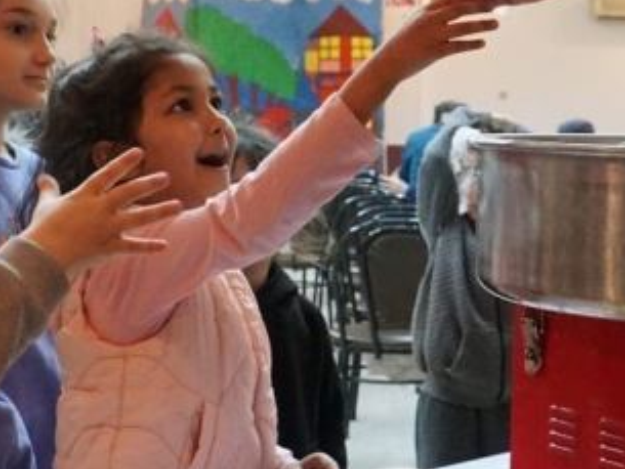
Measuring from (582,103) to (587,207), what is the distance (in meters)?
11.8

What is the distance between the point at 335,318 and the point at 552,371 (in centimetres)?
488

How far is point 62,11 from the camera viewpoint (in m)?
2.16

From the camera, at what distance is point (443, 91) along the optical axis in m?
12.6

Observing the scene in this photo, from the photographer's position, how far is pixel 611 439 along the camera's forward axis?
4.10 feet

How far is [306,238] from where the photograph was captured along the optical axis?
6.72 m

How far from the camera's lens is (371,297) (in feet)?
16.6

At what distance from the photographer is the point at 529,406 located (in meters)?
1.33

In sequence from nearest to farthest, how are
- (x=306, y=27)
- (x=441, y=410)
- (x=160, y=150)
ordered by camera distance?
(x=160, y=150), (x=441, y=410), (x=306, y=27)

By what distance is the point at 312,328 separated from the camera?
7.37 feet

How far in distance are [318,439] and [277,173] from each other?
0.87 metres

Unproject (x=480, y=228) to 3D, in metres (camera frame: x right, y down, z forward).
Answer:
(0.16, -0.01, 1.35)

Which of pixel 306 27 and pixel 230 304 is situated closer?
pixel 230 304

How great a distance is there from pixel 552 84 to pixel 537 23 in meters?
0.58

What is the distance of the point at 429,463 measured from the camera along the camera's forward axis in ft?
12.2

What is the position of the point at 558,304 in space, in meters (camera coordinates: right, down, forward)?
(0.21, 0.06, 1.21)

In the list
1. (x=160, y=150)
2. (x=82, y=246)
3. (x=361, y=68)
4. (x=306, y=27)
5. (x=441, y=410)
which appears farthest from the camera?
(x=306, y=27)

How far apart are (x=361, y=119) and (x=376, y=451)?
400 centimetres

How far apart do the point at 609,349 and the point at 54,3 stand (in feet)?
3.56

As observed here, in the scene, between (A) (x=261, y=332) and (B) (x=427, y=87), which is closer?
(A) (x=261, y=332)

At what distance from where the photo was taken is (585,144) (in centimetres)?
123

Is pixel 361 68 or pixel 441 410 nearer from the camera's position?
pixel 361 68

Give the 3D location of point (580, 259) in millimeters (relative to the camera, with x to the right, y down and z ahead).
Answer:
(230, 20, 1190)
